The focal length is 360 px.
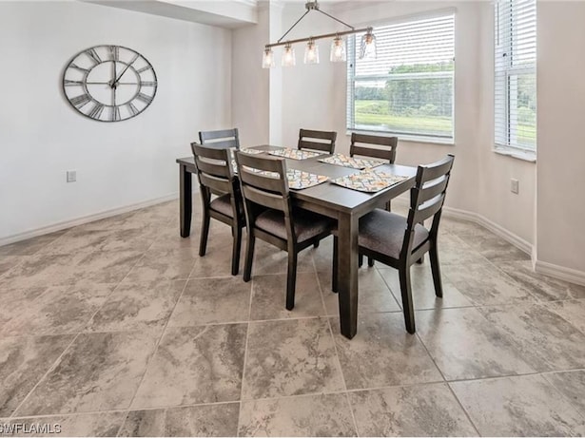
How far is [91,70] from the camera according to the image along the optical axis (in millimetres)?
3650

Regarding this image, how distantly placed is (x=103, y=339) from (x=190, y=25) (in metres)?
3.95

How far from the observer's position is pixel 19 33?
3.12 m

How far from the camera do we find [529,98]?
9.89ft

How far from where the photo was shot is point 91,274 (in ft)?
8.78

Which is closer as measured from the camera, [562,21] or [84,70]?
[562,21]

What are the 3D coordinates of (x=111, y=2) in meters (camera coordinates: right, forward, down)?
(-1.79, 3.59, -2.15)

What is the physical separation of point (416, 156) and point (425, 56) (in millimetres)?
1082

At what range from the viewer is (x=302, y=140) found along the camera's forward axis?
3718 millimetres

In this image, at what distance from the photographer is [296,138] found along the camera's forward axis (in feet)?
16.2

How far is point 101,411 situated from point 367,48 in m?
2.47

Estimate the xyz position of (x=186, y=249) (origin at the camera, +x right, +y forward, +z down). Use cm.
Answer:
(-91, 312, 26)

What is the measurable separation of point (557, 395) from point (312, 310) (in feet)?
3.99

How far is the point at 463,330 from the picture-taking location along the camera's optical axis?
1.95 meters

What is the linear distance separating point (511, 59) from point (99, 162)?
13.7ft

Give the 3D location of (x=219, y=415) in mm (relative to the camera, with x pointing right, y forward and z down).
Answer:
(-290, 1432, 781)

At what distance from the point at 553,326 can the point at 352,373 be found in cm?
121

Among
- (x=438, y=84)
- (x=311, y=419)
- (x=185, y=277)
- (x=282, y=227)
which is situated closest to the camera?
(x=311, y=419)

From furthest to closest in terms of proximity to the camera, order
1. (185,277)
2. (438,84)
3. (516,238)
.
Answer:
(438,84) > (516,238) > (185,277)

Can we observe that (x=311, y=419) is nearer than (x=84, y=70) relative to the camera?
Yes

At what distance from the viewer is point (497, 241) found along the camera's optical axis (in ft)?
10.7

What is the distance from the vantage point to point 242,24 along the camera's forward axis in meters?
4.54

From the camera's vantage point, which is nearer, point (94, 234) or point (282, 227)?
point (282, 227)
